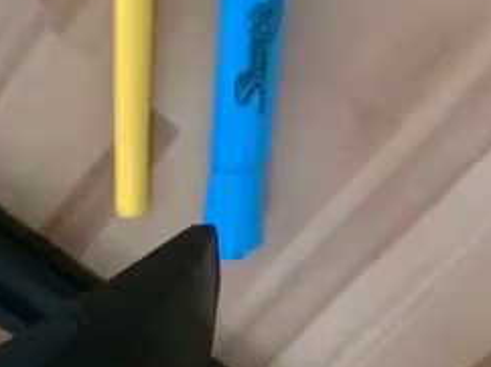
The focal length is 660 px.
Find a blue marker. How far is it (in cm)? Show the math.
Location: (254, 15)
Opposite edges: (219, 22), (281, 28)
Apparent size = √((281 - 219)² + (28 - 22)²) = 62 px
True size ≈ 1.6 cm
Depth = focal length × true size / apparent size = 660 × 1.6 / 62 = 17.0 cm
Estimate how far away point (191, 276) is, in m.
0.085
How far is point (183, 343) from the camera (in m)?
0.084
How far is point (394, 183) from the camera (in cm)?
19.4
